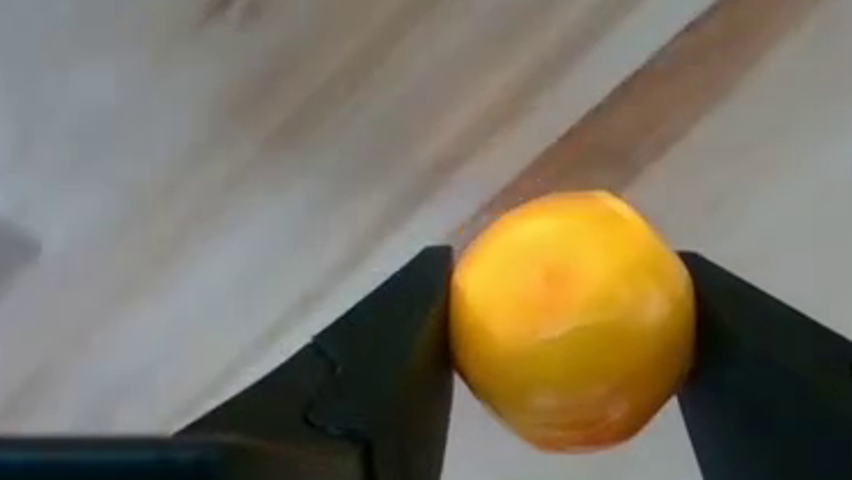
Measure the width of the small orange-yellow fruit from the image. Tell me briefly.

About 2.9 cm across.

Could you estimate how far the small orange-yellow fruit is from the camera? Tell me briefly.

Somewhere near 8.2 cm.

